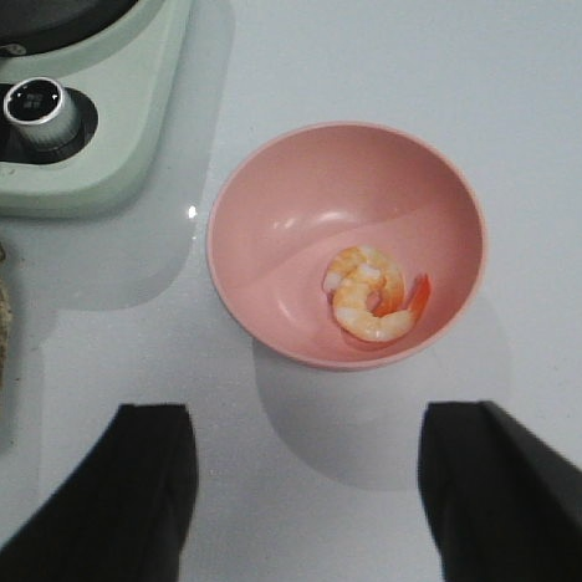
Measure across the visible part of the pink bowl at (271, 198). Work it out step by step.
True size ≈ 13.4 cm
Edge pixels: (208, 246), (484, 246)
Apparent size = 484 − 208 = 276 px
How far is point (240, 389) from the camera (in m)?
0.330
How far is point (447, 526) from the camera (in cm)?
9.6
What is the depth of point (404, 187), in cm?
33.7
